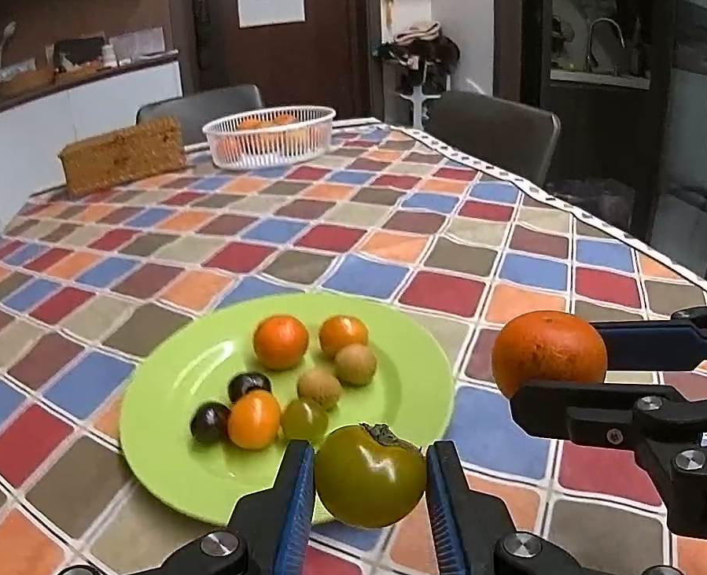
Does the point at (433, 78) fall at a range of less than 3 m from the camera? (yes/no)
yes
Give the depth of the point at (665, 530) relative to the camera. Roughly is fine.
0.2 m
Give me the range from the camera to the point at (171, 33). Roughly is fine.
1.8 m
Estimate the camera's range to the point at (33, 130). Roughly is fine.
1.6 m
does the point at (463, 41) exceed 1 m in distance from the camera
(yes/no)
yes
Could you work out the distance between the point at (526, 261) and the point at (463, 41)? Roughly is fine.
1.9 m
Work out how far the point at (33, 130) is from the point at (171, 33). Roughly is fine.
0.7 m
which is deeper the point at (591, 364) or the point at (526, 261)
the point at (526, 261)
